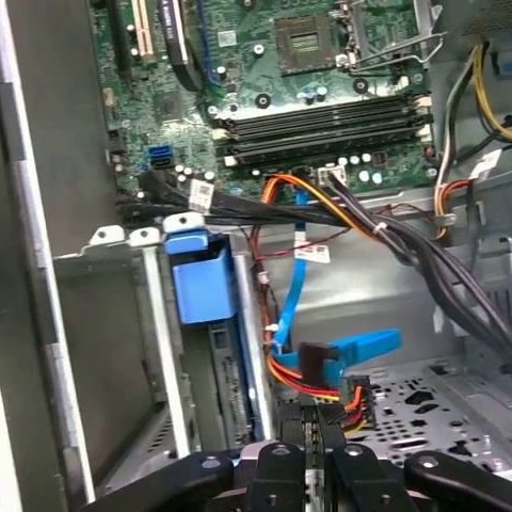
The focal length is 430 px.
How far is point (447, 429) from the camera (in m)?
0.245
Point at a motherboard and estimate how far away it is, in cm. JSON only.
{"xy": [228, 93], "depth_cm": 32.2}
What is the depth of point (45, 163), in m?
0.188
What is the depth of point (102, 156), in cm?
29.7
